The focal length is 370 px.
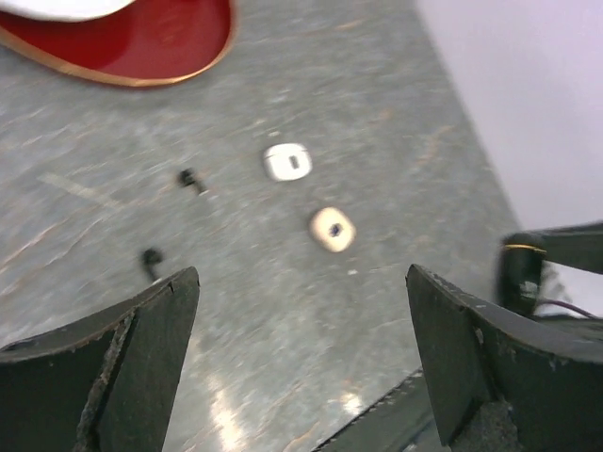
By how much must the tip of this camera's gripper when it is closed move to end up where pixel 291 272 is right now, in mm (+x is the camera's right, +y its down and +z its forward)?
(-16, 33, 275)

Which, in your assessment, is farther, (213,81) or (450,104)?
(450,104)

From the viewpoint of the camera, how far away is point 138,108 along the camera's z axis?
0.386 metres

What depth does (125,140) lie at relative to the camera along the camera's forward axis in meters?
0.369

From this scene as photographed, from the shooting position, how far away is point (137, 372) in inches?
3.76

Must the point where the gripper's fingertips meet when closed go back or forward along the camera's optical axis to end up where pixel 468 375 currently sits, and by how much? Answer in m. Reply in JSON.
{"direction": "back", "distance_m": 0.056}

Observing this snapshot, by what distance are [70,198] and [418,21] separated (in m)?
0.767

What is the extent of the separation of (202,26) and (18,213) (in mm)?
307

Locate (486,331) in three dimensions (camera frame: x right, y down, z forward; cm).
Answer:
(4.3, 2.5, 8.7)

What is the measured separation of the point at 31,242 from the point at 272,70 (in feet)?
1.176

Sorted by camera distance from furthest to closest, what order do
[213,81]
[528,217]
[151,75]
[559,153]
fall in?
[528,217], [559,153], [213,81], [151,75]

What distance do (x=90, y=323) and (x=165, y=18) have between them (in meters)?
0.455

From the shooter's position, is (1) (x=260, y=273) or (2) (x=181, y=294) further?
(1) (x=260, y=273)

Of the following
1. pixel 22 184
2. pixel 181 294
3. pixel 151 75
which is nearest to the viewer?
pixel 181 294

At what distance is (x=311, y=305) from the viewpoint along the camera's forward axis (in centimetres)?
42.4

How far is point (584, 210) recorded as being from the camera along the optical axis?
26.80 inches

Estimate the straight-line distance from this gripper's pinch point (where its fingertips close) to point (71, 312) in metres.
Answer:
0.250

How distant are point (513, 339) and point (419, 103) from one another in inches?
26.67

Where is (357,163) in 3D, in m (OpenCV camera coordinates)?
(0.074, -0.094, 0.540)

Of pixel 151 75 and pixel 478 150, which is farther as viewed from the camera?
pixel 478 150

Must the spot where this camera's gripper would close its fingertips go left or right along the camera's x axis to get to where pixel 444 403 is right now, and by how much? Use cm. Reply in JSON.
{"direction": "right", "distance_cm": 4.3}

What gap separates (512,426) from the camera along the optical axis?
0.074m

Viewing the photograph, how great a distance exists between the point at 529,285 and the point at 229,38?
0.432 metres

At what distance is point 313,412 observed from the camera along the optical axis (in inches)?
15.15

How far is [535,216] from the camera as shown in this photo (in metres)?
0.745

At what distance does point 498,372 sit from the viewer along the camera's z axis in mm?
79

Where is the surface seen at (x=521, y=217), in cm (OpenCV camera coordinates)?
(44.9, -2.1, 76.5)
